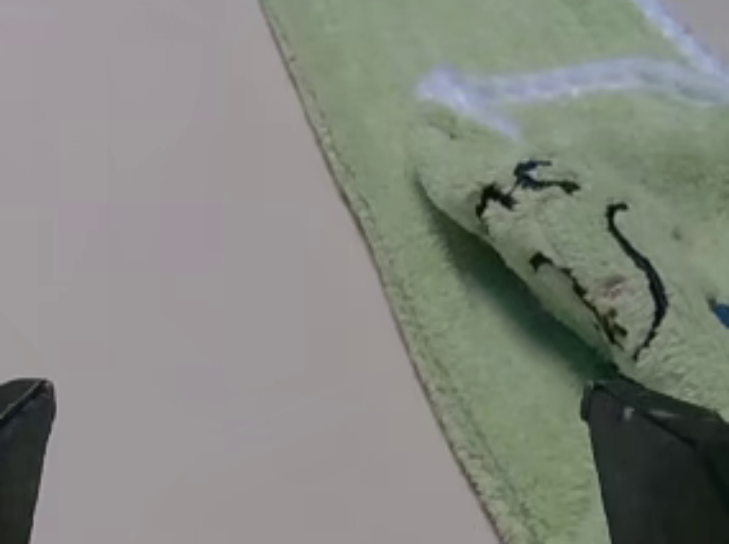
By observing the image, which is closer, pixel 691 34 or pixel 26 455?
pixel 26 455

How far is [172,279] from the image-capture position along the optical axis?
0.730 feet

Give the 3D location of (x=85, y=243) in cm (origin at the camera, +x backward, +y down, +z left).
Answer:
(-22.6, -0.6, 6.4)

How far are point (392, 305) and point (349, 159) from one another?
47 mm

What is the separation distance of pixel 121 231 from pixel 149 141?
0.120ft

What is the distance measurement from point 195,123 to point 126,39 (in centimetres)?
4.6

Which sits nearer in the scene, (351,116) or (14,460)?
(14,460)

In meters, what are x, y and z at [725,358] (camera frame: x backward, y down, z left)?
(-0.180, 0.015, -0.060)

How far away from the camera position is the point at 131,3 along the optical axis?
31.0cm

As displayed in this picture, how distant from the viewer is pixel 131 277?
22.1cm

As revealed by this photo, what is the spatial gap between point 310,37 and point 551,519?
16.5 centimetres

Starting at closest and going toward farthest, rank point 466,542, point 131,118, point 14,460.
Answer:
1. point 14,460
2. point 466,542
3. point 131,118

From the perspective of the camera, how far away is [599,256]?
0.19 meters

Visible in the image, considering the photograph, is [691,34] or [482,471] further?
[691,34]

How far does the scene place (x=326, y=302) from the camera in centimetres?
22.5

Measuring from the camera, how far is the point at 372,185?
0.25 m

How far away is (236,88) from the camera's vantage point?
284 mm

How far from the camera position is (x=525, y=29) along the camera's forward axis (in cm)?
31.0

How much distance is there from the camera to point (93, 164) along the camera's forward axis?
0.813ft

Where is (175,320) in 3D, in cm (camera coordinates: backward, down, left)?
(-21.3, 1.1, 4.1)

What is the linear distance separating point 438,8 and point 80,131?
11.7 centimetres

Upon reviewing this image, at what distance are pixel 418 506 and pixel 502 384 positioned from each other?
0.110ft

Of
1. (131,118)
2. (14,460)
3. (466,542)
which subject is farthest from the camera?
(131,118)
